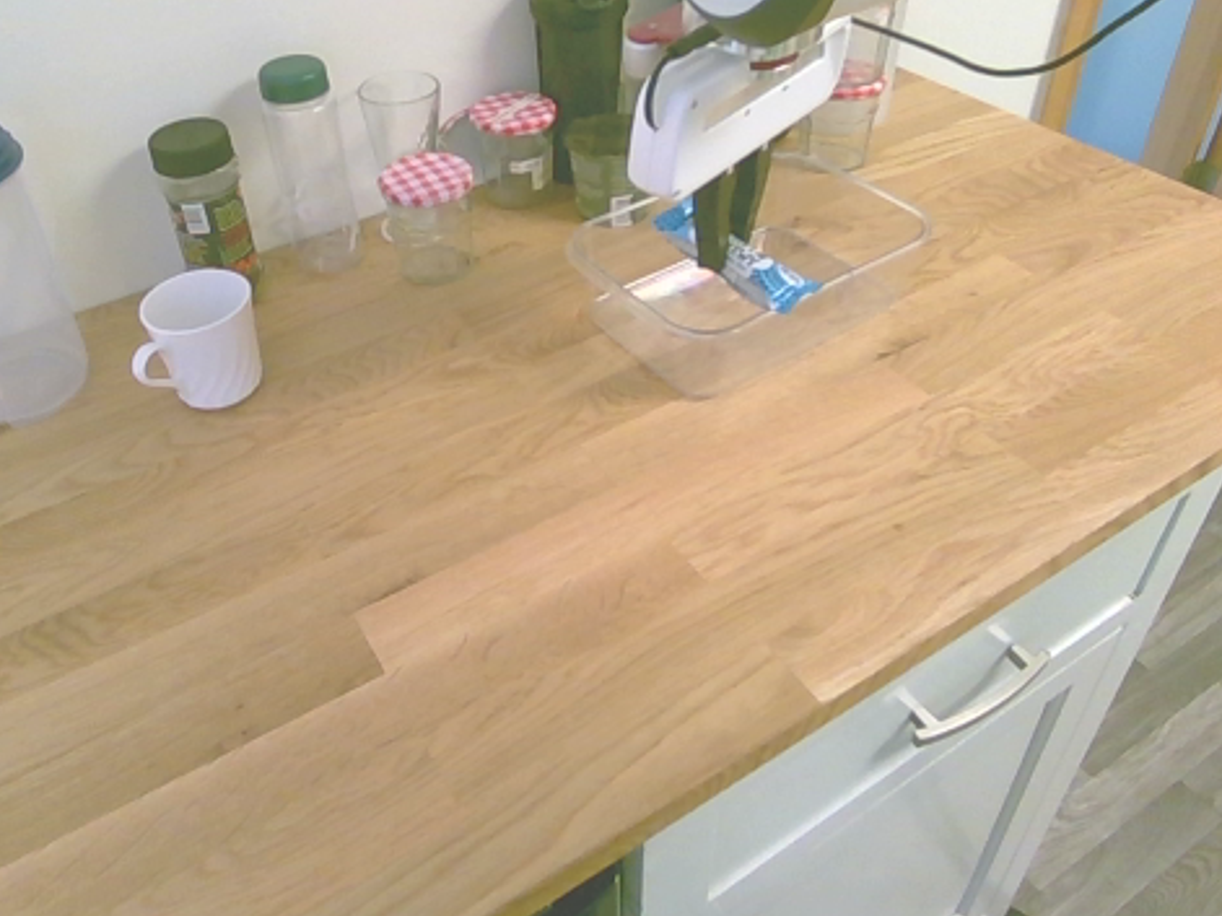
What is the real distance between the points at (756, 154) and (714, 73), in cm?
11.0
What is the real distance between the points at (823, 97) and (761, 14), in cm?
27.0
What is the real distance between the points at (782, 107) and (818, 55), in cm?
4.8
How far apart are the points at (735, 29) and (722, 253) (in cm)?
25.4
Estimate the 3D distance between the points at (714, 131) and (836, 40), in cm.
13.5
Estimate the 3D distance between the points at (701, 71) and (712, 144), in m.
0.05
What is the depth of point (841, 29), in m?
0.67
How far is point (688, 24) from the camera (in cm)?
61.6
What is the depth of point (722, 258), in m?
0.71
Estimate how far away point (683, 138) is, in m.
0.59
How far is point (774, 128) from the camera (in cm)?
67.1
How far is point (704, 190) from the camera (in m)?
0.69
